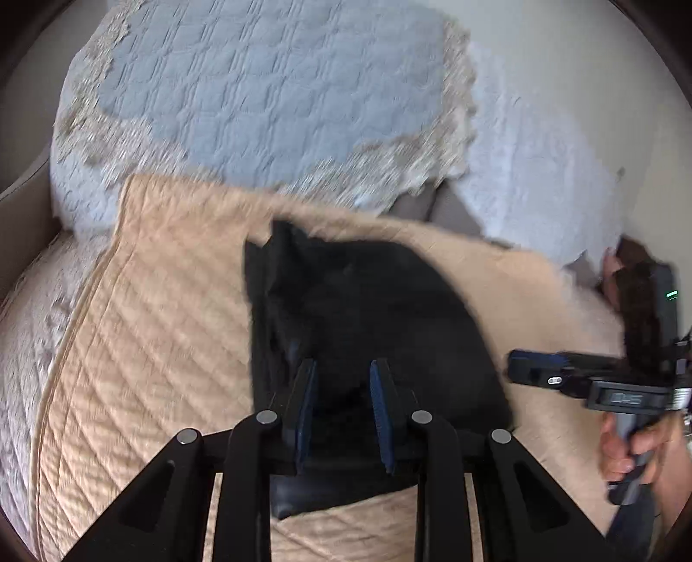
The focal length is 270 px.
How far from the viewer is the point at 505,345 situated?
0.321 m

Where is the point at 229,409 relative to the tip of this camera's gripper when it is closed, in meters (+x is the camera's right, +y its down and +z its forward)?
(-0.082, 0.049, 0.040)

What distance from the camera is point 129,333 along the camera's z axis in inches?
7.04

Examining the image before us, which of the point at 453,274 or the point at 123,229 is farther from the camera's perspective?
the point at 453,274

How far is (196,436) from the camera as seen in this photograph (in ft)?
0.206

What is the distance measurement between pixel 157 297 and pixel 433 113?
1.590ft

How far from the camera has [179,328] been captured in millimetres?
206

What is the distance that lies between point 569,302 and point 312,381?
73.9 centimetres

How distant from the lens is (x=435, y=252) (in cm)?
46.3

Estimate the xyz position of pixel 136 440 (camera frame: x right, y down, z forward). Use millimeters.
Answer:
(-141, 100, 121)

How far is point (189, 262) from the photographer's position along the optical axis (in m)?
0.270

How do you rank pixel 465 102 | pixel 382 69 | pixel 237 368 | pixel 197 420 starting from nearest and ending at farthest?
pixel 197 420 → pixel 237 368 → pixel 382 69 → pixel 465 102

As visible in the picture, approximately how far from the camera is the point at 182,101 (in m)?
0.244

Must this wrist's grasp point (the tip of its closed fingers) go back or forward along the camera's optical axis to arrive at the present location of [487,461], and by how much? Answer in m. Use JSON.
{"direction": "back", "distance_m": 0.074}

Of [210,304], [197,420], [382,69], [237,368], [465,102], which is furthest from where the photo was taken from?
[465,102]

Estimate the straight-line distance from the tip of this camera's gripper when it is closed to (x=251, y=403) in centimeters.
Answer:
9.4

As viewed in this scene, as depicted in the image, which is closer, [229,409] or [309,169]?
[229,409]

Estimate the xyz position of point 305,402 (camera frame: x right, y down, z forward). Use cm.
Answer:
(-1.2, 3.6, 8.3)

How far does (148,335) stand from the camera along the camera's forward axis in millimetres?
187

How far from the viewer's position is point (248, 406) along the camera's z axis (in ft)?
0.583

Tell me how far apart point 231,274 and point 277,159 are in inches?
6.86

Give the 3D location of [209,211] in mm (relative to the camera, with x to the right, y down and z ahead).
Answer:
(-170, -108, 299)

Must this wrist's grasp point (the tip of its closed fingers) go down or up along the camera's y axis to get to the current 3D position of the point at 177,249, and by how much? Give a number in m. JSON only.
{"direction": "up", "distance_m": 0.091}

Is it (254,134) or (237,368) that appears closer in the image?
(237,368)

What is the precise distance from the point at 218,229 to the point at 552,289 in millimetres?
706

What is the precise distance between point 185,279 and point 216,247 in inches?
2.79

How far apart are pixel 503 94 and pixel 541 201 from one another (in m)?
0.300
